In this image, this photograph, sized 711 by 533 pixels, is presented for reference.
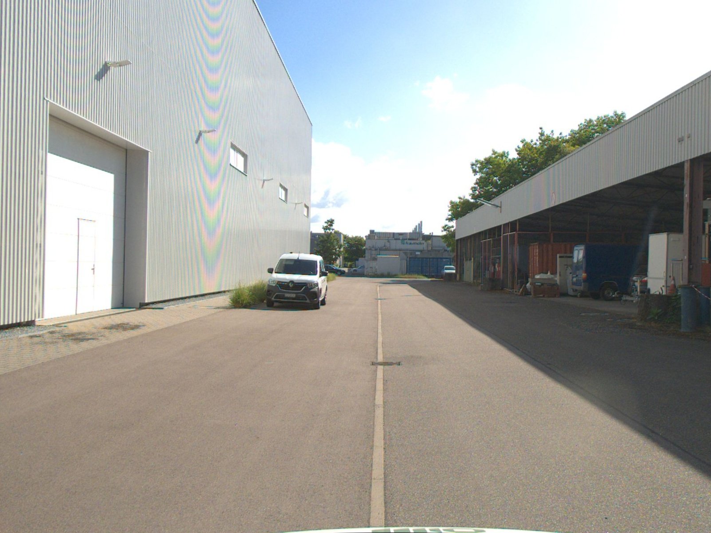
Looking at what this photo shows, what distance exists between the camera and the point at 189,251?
25848mm

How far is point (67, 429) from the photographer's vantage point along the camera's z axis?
21.3 feet

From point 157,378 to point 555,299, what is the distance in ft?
77.1

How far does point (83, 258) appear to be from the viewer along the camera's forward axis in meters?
18.3

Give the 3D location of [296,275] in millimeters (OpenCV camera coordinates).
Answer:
(-1988, 284, 24257)

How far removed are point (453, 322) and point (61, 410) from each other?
43.4ft

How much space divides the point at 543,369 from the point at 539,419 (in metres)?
3.29

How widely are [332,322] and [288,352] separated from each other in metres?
6.66

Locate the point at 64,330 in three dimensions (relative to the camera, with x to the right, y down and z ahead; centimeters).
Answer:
(-577, 121, 1457)

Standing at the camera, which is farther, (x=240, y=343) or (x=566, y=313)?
(x=566, y=313)

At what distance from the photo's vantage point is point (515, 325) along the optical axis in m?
18.1

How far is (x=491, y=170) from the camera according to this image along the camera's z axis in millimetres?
76426

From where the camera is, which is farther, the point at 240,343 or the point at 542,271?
the point at 542,271

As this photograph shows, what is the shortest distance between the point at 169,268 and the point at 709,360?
56.2 ft

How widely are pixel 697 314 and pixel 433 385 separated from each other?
34.6 ft

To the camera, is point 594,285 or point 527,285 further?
point 527,285

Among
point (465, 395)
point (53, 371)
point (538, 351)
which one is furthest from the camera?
point (538, 351)

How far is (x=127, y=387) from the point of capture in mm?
8745

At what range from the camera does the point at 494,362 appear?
37.2ft

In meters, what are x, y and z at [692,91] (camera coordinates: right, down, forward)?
(8.13, -4.02, 16.95)

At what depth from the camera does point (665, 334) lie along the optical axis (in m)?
15.2

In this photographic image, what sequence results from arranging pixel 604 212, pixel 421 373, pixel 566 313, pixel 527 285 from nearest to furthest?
pixel 421 373
pixel 566 313
pixel 527 285
pixel 604 212

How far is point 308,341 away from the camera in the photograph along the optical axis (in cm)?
1472
